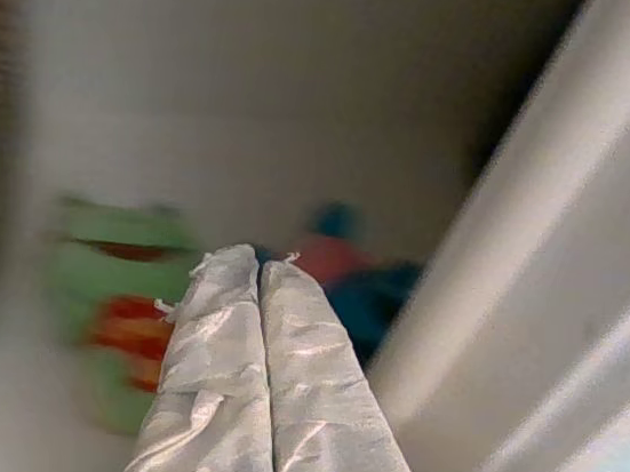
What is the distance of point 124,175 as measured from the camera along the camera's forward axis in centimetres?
65.0

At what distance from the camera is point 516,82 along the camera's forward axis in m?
0.83

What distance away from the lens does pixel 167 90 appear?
0.70 metres

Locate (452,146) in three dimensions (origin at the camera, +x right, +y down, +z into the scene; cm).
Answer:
(13.9, -9.2, 83.0)

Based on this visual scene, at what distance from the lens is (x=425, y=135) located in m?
0.83

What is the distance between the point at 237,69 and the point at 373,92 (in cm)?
14.9

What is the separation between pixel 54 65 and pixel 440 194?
384 mm

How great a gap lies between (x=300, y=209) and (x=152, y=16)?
0.21 meters

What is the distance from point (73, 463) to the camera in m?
0.43

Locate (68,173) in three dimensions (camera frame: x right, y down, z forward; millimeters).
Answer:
(-213, -55, 625)

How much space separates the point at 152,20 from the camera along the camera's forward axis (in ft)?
2.13

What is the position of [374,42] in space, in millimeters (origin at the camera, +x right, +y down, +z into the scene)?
(51, -180, 738)

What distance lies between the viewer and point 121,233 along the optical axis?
529 mm

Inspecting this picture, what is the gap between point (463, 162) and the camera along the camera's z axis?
816 millimetres

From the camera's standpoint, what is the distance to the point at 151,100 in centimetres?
69.5

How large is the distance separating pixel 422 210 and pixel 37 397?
41.6 cm

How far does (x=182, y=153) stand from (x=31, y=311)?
242 millimetres
